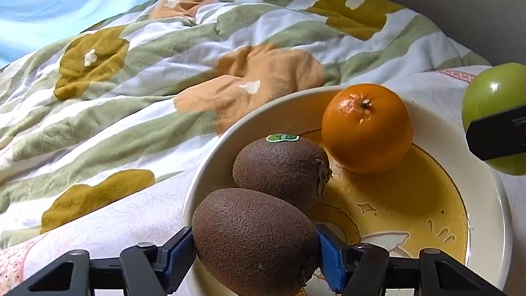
the large orange camera range (millimetres): 174
more distant: the bowl or the green apple: bowl
the brown kiwi @ (253,240) width (millimetres): 58
the brown kiwi @ (253,240) distance from lens (millimetres): 120
